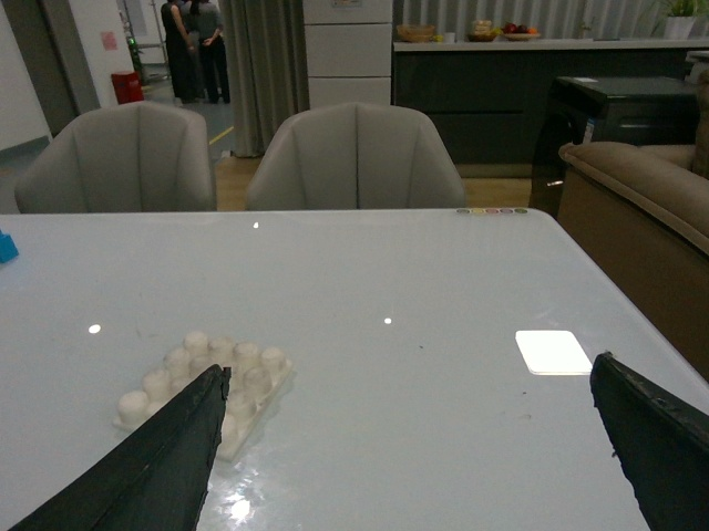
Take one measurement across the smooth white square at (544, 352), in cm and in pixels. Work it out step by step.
Physical size ≈ 7.3 cm
Edges: (521, 352), (584, 352)
Size in the image = 584 - 521 = 63 px
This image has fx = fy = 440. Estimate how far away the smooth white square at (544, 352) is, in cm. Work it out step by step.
Depth = focal length × physical size / size in the image = 440 × 7.3 / 63 = 51.0 cm
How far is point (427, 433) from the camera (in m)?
0.414
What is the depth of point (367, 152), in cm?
100.1
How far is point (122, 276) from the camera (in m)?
0.679
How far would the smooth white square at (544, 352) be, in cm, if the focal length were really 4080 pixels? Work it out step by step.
Depth = focal length × physical size / size in the image = 4080 × 7.3 / 63 = 472.8 cm
